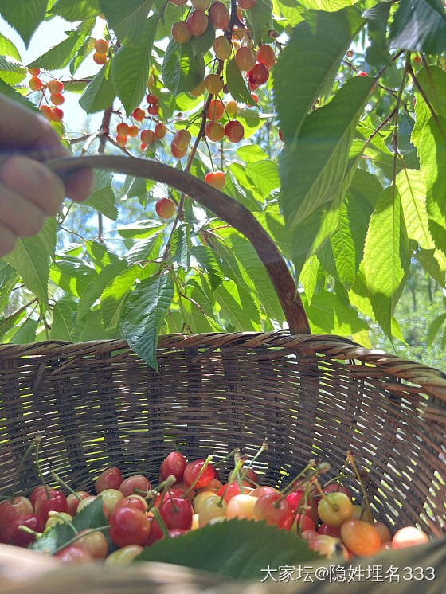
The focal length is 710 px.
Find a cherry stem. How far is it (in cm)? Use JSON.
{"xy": [21, 466], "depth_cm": 43.4}
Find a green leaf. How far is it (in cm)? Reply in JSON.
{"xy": [232, 549], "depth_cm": 28.1}
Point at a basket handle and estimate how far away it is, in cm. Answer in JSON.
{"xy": [213, 205], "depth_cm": 37.9}
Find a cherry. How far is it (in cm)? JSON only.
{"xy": [128, 526], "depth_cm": 35.9}
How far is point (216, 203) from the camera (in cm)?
37.8
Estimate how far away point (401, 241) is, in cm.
36.7
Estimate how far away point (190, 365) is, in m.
0.474
